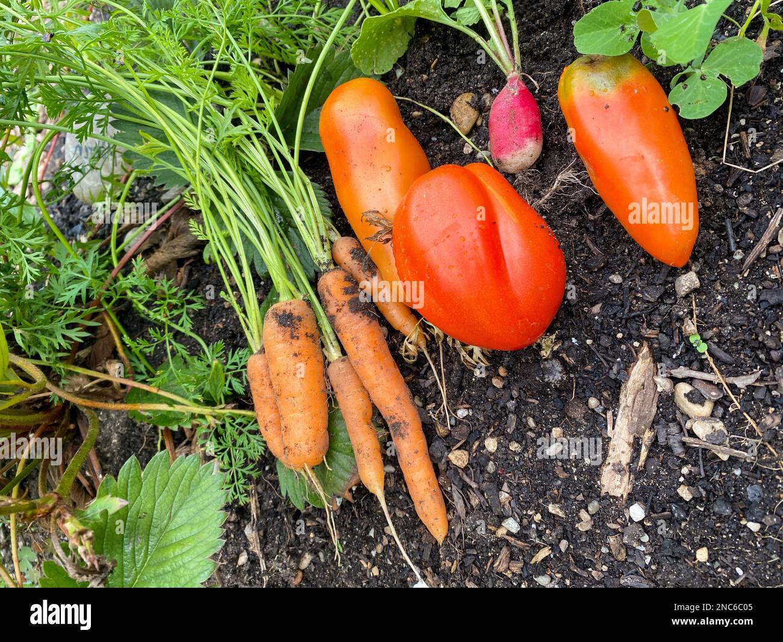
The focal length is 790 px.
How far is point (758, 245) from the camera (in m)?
0.313
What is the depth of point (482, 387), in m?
0.356
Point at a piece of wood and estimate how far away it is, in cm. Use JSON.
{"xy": [630, 424], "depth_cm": 32.5}
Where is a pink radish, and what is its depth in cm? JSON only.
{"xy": [515, 127], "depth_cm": 33.4}
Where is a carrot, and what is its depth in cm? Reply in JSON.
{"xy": [386, 393], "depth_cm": 35.6}
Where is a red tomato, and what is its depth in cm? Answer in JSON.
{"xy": [478, 257], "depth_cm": 30.5}
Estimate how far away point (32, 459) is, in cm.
39.8
